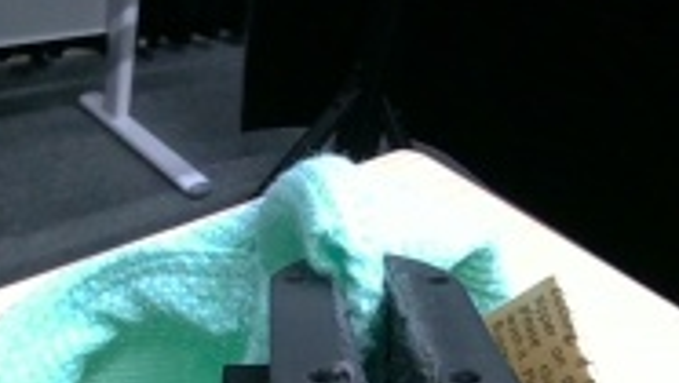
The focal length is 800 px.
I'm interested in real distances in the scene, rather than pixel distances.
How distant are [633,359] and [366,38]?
1.26 metres

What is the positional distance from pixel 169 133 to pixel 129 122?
0.11 meters

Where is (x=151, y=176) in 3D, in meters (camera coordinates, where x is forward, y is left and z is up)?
(1.909, 0.457, 0.034)

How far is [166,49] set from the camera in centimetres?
253.7

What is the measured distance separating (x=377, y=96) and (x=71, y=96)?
0.88 meters

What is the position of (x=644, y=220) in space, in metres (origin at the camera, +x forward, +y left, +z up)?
(1.462, -0.545, -0.056)

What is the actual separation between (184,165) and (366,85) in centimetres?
47.7

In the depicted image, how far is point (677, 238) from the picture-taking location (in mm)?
1419

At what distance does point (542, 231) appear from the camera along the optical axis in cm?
75.1

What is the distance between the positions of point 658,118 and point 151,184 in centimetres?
110.4

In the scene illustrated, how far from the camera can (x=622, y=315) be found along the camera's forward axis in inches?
26.10

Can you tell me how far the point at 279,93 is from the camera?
6.095 feet

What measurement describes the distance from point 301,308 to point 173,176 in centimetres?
183.2

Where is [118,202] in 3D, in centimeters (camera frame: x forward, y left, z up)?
(178.4, 50.4, -2.6)

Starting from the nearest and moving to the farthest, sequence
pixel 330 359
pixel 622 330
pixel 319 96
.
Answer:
1. pixel 330 359
2. pixel 622 330
3. pixel 319 96

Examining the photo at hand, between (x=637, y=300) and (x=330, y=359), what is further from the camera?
(x=637, y=300)

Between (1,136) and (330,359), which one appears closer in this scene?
(330,359)

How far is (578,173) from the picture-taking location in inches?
61.14

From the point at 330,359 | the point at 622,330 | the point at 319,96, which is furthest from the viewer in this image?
the point at 319,96

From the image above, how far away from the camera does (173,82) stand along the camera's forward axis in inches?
92.75

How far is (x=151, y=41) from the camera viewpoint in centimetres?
250.1

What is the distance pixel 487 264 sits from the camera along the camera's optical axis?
0.13 m
